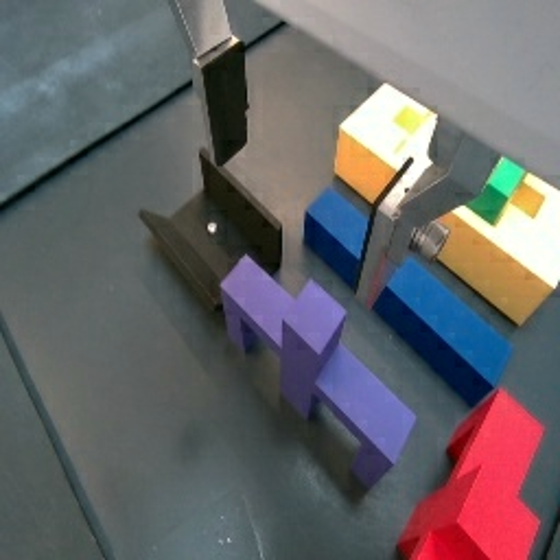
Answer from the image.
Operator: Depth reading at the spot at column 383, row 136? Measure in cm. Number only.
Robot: 36.5
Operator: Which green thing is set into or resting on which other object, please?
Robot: A green piece is set into the yellow block on the right.
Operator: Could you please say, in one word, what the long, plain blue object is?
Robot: Block
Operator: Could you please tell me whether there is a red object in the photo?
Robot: Yes, there is a red object in the photo.
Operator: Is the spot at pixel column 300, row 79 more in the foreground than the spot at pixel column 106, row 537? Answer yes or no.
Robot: No.
